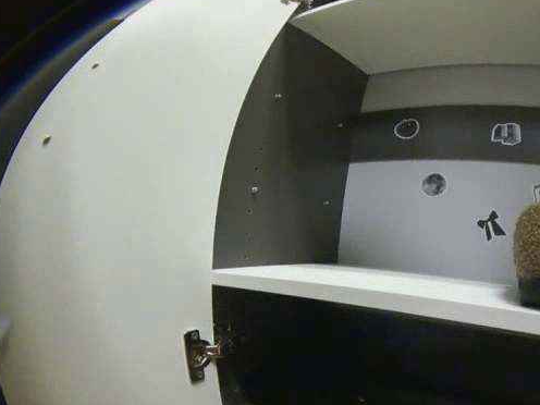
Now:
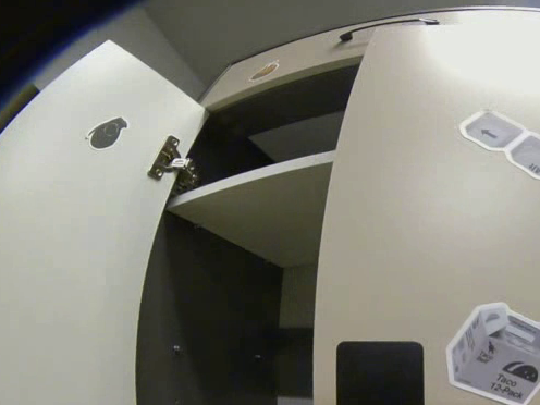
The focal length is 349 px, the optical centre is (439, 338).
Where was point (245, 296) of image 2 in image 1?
[338, 89]
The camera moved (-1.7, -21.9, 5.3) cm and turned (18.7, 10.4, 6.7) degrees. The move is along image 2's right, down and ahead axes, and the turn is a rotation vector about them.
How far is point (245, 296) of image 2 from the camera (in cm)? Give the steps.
Same point in image 1: (338, 89)
Lens distortion: too large to triangulate
Depth: about 44.5 cm
